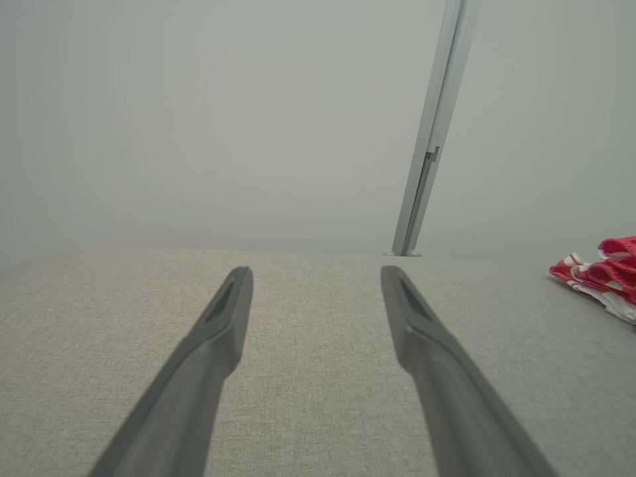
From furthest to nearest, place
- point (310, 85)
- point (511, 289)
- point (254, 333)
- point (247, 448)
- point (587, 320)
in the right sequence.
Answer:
point (310, 85) > point (511, 289) > point (587, 320) > point (254, 333) > point (247, 448)

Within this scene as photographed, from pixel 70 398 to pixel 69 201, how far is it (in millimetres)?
617

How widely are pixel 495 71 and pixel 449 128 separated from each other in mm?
142

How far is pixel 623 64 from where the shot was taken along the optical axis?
689 millimetres

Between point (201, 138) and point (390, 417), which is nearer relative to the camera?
point (390, 417)

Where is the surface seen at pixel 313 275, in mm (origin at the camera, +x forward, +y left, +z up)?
(413, 6, -48)

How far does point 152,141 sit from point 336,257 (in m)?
0.46

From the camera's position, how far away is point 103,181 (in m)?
0.68

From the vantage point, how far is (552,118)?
0.73 meters

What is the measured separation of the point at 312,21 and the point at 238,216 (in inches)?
16.30

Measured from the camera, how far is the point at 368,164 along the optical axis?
0.73 m

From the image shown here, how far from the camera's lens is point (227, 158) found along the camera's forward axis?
689 mm

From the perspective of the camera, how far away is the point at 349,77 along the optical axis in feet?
2.15

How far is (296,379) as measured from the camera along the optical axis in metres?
0.25

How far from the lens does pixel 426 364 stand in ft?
0.23

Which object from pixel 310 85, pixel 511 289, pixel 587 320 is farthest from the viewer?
pixel 310 85

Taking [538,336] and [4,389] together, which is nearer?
[4,389]

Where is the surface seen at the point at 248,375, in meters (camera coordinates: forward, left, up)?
(0.249, 0.055, -0.108)

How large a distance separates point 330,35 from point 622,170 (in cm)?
80.4

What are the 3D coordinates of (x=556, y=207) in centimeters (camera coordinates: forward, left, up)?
(82.5, -62.1, 8.3)

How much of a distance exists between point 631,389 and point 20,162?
3.296 feet

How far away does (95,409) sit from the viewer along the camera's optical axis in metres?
0.21

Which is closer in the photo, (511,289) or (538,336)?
(538,336)
